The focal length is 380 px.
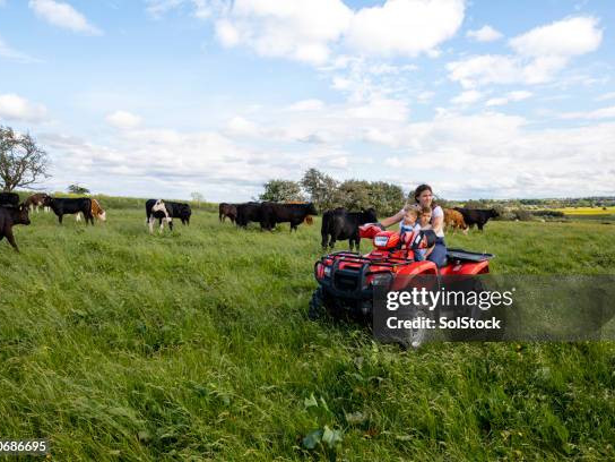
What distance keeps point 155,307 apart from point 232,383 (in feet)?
8.15

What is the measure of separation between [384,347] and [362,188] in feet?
139

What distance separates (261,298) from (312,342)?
2.03 meters

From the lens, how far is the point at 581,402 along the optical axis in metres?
3.01

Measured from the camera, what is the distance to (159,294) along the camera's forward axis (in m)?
5.80

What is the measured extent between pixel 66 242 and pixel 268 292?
7.98 m

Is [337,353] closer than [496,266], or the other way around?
[337,353]

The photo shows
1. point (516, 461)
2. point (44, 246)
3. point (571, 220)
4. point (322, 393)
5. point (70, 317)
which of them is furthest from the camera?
point (571, 220)

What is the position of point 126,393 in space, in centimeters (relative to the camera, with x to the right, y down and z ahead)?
(-149, 134, 316)

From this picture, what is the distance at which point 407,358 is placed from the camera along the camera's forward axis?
3.59 m

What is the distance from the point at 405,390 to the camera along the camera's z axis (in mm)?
3151

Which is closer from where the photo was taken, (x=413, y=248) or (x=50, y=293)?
(x=413, y=248)

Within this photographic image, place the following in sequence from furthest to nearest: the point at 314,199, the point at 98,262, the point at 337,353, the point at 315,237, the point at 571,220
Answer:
the point at 314,199
the point at 571,220
the point at 315,237
the point at 98,262
the point at 337,353

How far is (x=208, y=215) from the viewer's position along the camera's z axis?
3203 centimetres

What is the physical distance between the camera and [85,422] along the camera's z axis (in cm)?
283

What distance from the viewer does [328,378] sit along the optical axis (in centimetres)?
340

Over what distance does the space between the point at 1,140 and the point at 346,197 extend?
3483cm

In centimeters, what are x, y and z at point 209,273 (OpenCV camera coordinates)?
(-195, 85, 765)

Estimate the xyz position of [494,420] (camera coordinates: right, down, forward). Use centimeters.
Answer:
(140, 141, 284)

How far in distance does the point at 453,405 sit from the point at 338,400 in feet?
2.90

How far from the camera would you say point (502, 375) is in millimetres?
3455

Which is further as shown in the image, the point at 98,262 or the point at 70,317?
the point at 98,262

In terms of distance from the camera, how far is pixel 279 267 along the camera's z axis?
334 inches
